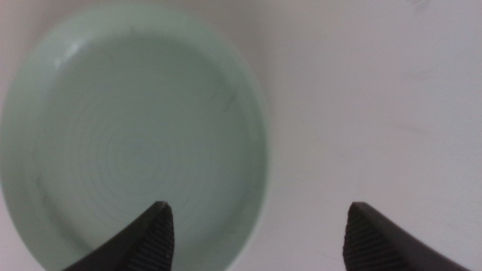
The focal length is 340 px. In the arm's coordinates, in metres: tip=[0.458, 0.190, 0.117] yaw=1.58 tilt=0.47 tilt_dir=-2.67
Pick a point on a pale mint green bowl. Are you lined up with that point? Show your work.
Pale mint green bowl: at (135, 143)
Spot straight below the gripper: (284, 199)
Error right in the image: about -0.096 m
Error up in the image: about 0.035 m
Image right, in the arm's axes = (cos(yaw), sin(yaw)) = (cos(1.58), sin(1.58)) = (-0.009, 1.000)
Image up, in the arm's axes = (-sin(yaw), cos(yaw)) = (-1.000, -0.009)
Move = error right * image right + error up * image up = -0.096 * (-0.009, 1.000) + 0.035 * (-1.000, -0.009) = (-0.034, -0.096) m
Goal = tip + move = (0.458, 0.190) + (-0.034, -0.096) = (0.424, 0.094) m
Length of the move = sqrt((-0.034)^2 + (-0.096)^2) = 0.102 m
Lined up (within 0.02 m)? 0.102 >= 0.02, so no
